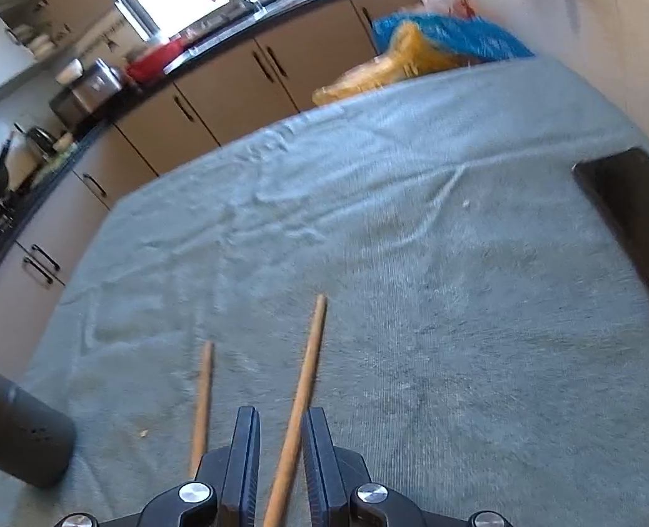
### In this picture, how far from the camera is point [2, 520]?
about 20.8 cm

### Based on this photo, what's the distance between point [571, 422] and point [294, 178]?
about 31.5 cm

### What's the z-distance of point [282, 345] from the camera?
about 23.9 cm

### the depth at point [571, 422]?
about 14.1 cm

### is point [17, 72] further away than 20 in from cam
yes

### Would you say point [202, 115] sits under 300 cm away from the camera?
yes

